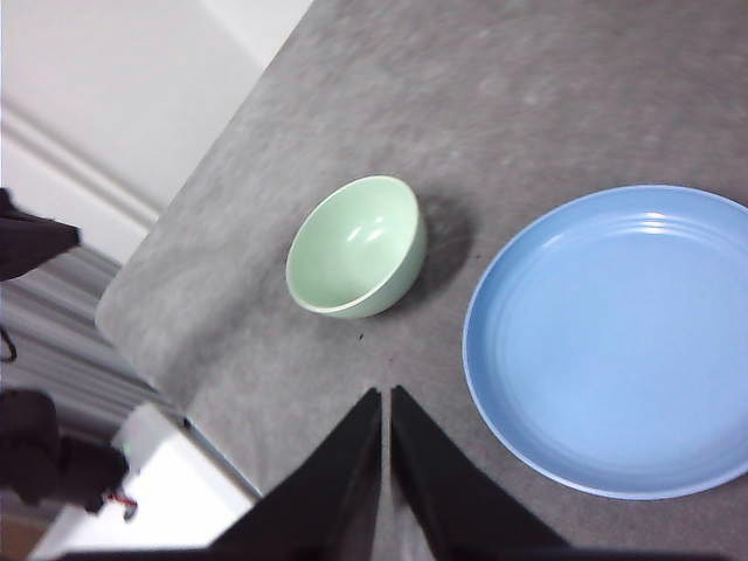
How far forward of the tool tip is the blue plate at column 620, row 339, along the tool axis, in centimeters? I'd say 19.3 centimeters.
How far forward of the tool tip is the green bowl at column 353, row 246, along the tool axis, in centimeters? I'd say 38.0 centimeters.
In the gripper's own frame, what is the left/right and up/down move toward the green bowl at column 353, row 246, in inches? Move 1.1 inches left and 3.2 inches down.
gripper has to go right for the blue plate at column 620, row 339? yes
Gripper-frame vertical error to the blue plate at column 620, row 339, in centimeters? You'd move 8.4 centimeters down.
